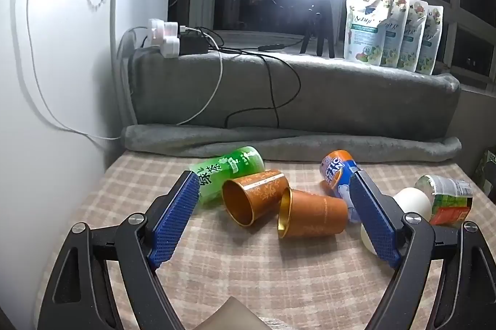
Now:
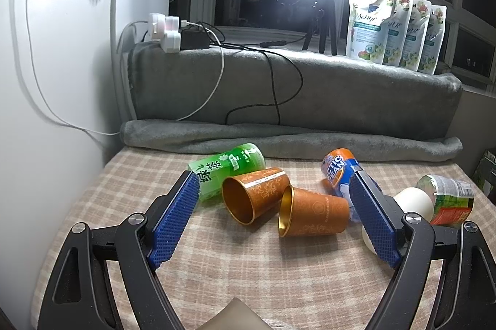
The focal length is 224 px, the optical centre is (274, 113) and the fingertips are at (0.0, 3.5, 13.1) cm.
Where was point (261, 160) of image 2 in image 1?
[260, 163]
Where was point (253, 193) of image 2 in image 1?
[253, 195]
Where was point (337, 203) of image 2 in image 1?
[335, 204]
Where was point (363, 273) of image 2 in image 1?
[362, 273]
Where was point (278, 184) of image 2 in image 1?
[277, 186]
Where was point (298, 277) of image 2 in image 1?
[298, 278]
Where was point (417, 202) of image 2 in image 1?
[416, 202]
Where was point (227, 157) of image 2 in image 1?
[227, 160]
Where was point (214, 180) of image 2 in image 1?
[214, 183]
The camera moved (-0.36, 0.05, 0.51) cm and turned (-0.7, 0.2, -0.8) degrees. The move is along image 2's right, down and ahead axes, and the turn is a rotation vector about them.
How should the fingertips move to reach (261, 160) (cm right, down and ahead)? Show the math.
Match in image 1: (260, 163)
Lens distortion: small
Without the rotation = (260, 163) rotated by (0.7, -0.2, 0.8) degrees = (259, 160)
Shift in x = 259 - 261 = -2 px, too small to triangulate
Depth ≈ 34.3 cm
Right of the camera = (x - centre x) · depth / focal length = (261 - 274) · 34.3 / 224 = -2.0 cm
Down from the camera = (y - centre y) · depth / focal length = (160 - 113) · 34.3 / 224 = 7.2 cm
Offset = (right, down, depth) - fingertips = (-2.0, 7.2, 34.3) - (0.0, 3.5, 13.1) = (-2.0, 3.7, 21.2) cm
Is that point where the fingertips would close? no
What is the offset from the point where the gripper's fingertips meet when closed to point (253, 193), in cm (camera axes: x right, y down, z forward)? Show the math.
Match in image 1: (253, 195)
Lens distortion: small
Without the rotation = (253, 195) rotated by (0.7, -0.2, 0.8) degrees = (251, 192)
Shift in x = 251 - 253 = -2 px, too small to triangulate
Depth ≈ 26.5 cm
Right of the camera ≈ -2.6 cm
Down from the camera ≈ 10.0 cm
Offset = (right, down, depth) - fingertips = (-2.6, 10.0, 26.5) - (0.0, 3.5, 13.1) = (-2.6, 6.5, 13.4) cm
Is that point where the fingertips would close? no
